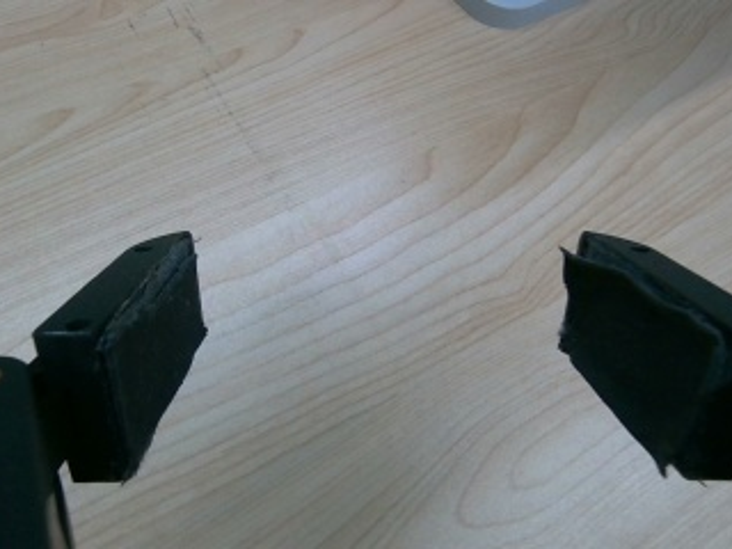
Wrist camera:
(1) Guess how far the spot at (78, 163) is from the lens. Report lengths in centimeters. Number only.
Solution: 20.6
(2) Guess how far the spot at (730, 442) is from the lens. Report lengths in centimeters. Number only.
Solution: 7.5
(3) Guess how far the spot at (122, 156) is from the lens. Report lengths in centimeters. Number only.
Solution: 20.9
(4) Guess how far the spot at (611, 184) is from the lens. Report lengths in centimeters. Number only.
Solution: 22.6
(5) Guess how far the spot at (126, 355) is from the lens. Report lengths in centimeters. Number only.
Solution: 7.3
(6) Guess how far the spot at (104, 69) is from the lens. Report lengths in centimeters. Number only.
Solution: 23.0
